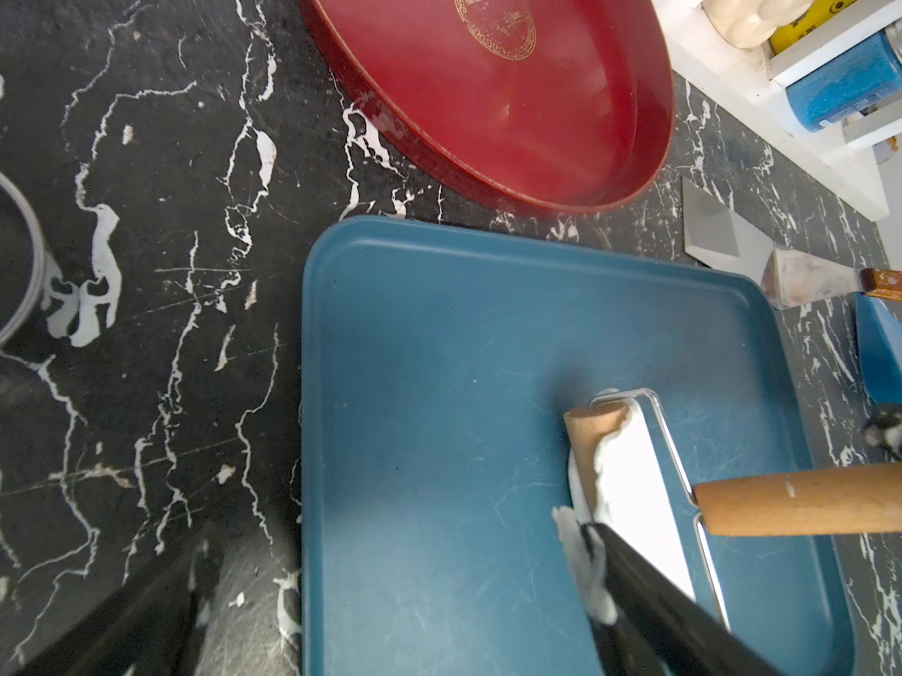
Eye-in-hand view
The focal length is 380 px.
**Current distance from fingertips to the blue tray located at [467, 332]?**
11.8 cm.

